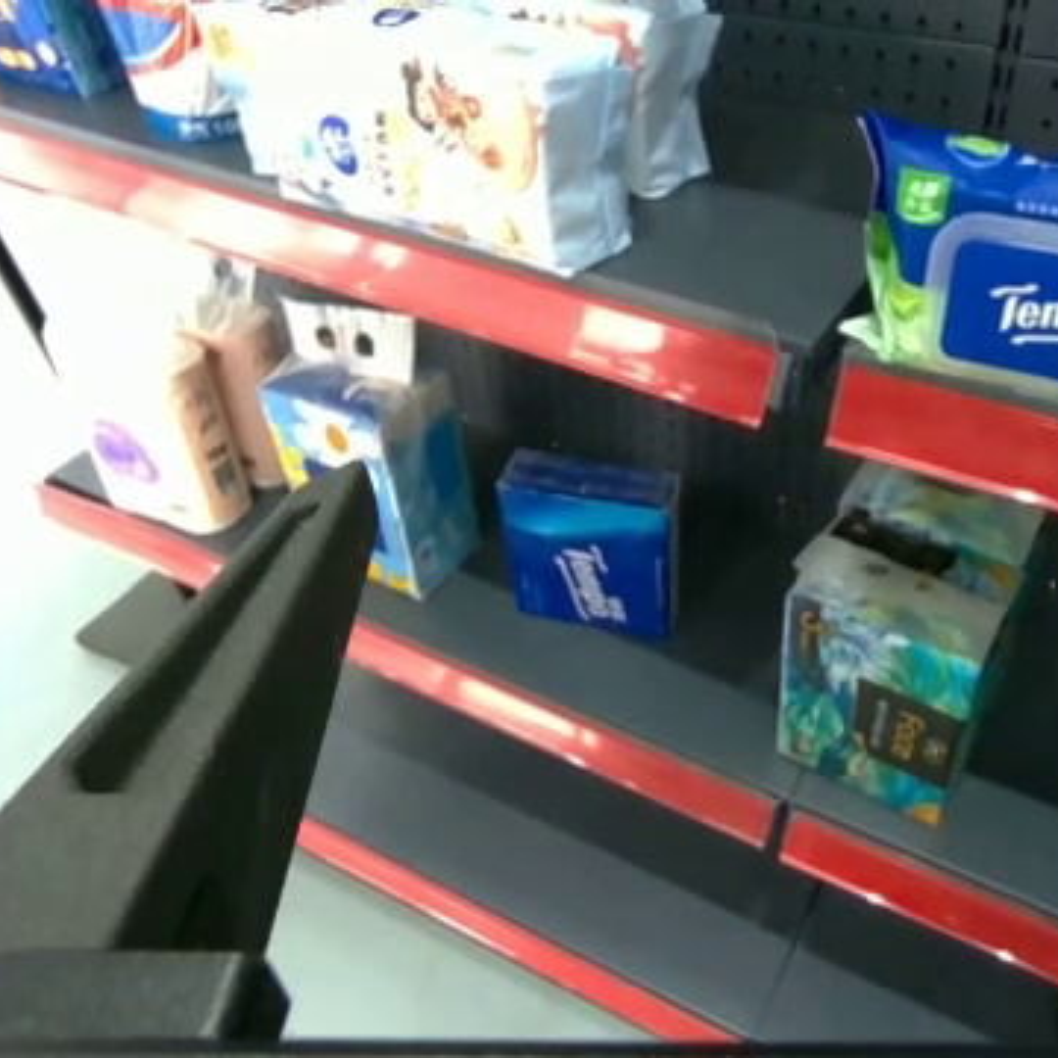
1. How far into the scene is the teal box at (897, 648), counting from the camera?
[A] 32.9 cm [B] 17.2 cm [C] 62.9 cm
C
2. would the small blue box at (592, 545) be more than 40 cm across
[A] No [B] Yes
A
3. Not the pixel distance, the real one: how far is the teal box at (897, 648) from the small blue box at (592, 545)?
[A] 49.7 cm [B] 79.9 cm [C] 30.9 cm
C
